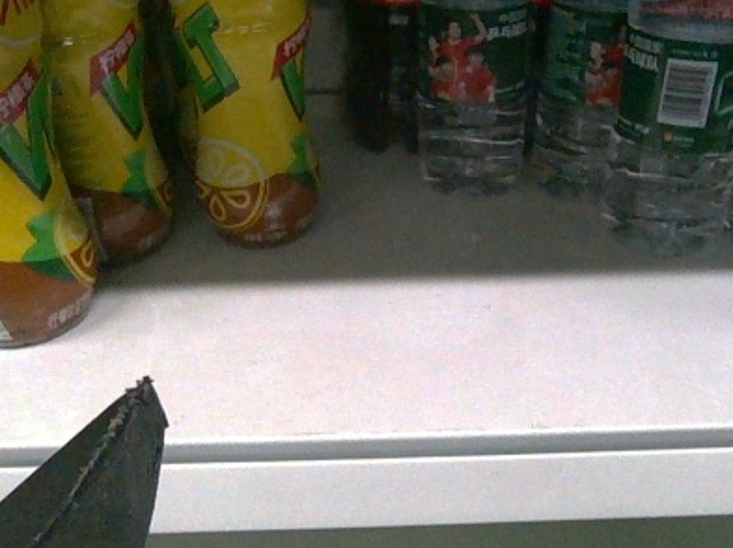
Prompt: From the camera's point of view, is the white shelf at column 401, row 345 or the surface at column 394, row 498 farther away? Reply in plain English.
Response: I'd go with the white shelf at column 401, row 345.

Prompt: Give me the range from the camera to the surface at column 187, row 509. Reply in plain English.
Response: It's 11.4 inches away.

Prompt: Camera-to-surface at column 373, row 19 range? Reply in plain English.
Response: Somewhere near 18.2 inches.

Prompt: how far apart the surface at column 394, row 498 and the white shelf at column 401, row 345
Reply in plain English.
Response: They're about 2.9 inches apart.

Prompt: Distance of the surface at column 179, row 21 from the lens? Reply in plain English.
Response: Roughly 13.6 inches.

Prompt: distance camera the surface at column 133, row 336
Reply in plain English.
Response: Estimated at 13.8 inches.

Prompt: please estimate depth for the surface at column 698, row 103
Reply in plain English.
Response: Around 13.7 inches.

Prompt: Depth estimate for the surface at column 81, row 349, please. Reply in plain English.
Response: Roughly 13.5 inches from the viewpoint.

